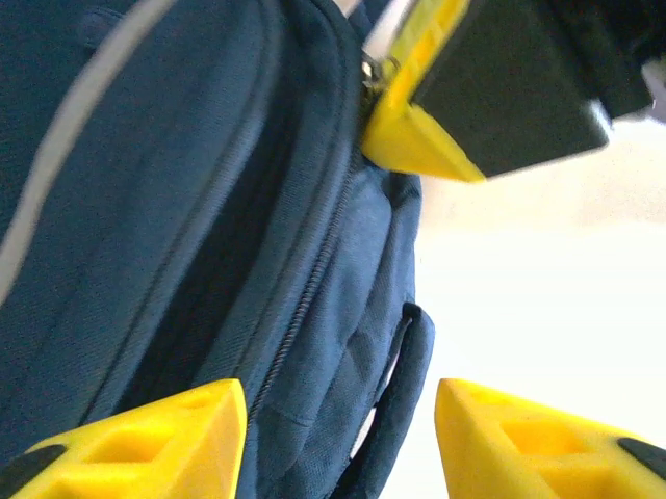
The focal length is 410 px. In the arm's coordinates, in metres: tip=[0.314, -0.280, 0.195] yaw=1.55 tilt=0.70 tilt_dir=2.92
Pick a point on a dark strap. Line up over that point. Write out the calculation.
Dark strap: pixel (402, 416)
Spot straight below the gripper: (318, 384)
Error right in the picture ≈ 0.046 m
Error up in the picture ≈ -0.020 m
Picture right, in the arm's axes = (cos(yaw), sin(yaw)) = (cos(1.55), sin(1.55)) = (0.021, 1.000)
Picture up, in the arm's axes = (-sin(yaw), cos(yaw)) = (-1.000, 0.021)
Move = error right × picture right + error up × picture up = 0.046 × (0.021, 1.000) + (-0.020) × (-1.000, 0.021) = (0.021, 0.046) m
New position = tip + move = (0.314, -0.280) + (0.021, 0.046) = (0.335, -0.234) m
Distance to move = √(0.021² + 0.046²) = 0.051 m
Lined up to begin with (within 0.02 m)? 0.051 ≥ 0.02, so no
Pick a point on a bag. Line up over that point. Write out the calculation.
Bag: pixel (157, 187)
Spot straight below the gripper: (318, 384)
Error right in the picture ≈ -0.046 m
Error up in the picture ≈ 0.053 m
Picture right, in the arm's axes = (cos(yaw), sin(yaw)) = (cos(1.55), sin(1.55)) = (0.021, 1.000)
Picture up, in the arm's axes = (-sin(yaw), cos(yaw)) = (-1.000, 0.021)
Move = error right × picture right + error up × picture up = -0.046 × (0.021, 1.000) + 0.053 × (-1.000, 0.021) = (-0.054, -0.045) m
New position = tip + move = (0.314, -0.280) + (-0.054, -0.045) = (0.260, -0.325) m
Distance to move = √((-0.054)² + (-0.045)²) = 0.070 m
Lined up to begin with (within 0.02 m)? 0.070 ≥ 0.02, so no
